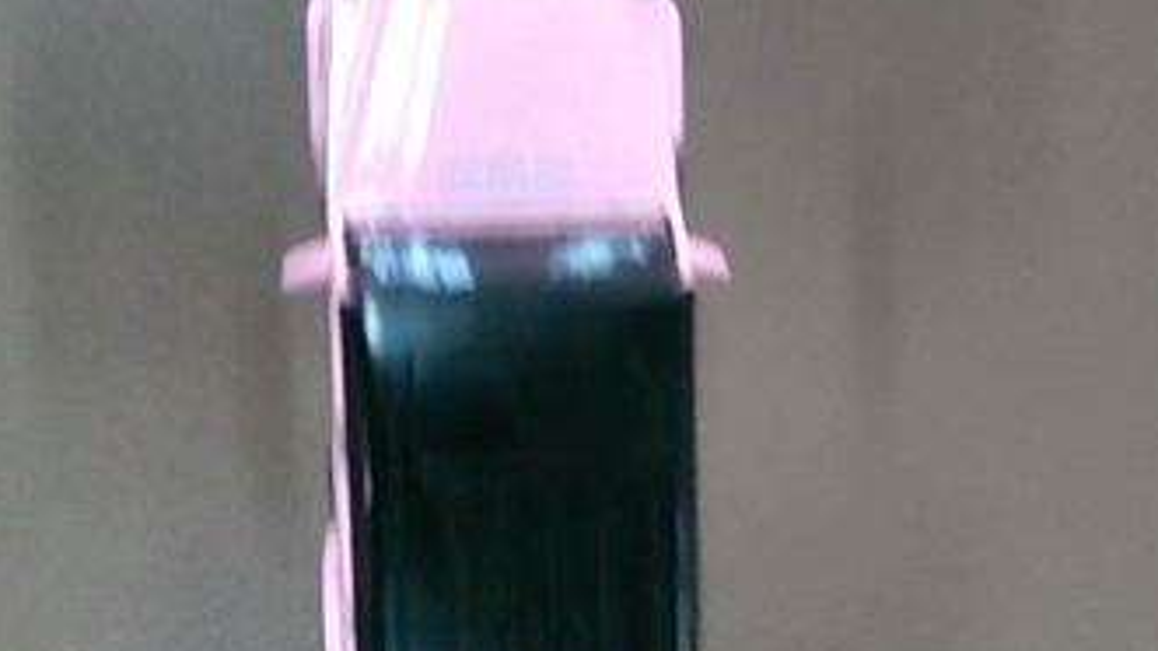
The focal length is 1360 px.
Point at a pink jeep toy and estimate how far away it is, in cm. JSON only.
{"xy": [505, 260], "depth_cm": 13.6}
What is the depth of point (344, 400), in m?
0.134
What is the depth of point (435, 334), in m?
0.134
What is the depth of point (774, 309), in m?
0.201
